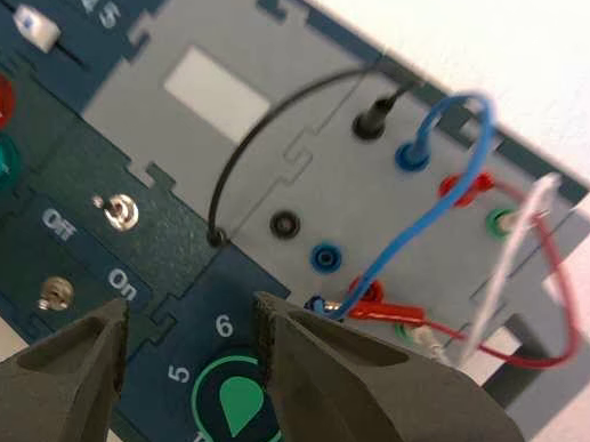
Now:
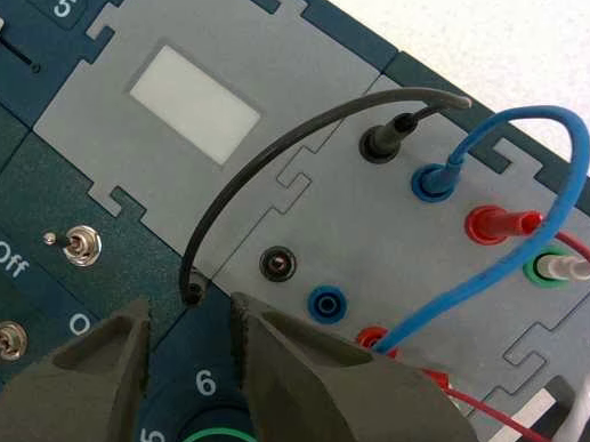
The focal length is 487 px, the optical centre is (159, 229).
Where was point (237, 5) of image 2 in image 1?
[252, 13]
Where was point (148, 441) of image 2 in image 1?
[175, 376]
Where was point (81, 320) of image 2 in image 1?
[119, 275]
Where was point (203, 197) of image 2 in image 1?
[223, 170]
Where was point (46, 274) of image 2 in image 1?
[90, 237]
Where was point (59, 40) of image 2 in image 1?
[104, 43]
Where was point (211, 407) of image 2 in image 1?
[229, 346]
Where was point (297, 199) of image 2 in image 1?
[301, 171]
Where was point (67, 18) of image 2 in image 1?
[112, 25]
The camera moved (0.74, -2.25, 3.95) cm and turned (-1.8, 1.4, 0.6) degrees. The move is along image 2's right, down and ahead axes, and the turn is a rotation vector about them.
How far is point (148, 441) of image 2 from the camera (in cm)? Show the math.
Match in image 1: (175, 376)
Lens distortion: small
Without the rotation = (175, 376) rotated by (1.8, -1.4, -0.6) degrees = (164, 359)
Shift in y = 359 - 441 = -82 px
Pixels from centre = 359 - 229 = 130 px
Depth = (focal length × move down - pixels from centre × move ahead) / shift = (487 × (-2.25) - 130 × 3.95) / (-82) = (-1095.75 - 513.5) / (-82) = -1609.25 / (-82) = 19.6 cm
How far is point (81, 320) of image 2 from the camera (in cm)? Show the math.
Match in image 1: (119, 275)
Lens distortion: small
Without the rotation = (119, 275) rotated by (1.8, -1.4, -0.6) degrees = (108, 260)
Shift in y = 260 - 320 = -60 px
Pixels from centre = 260 - 229 = 31 px
Depth = (focal length × move down - pixels from centre × move ahead) / shift = (487 × (-2.25) - 31 × 3.95) / (-60) = (-1095.75 - 122.45) / (-60) = -1218.2 / (-60) = 20.3 cm
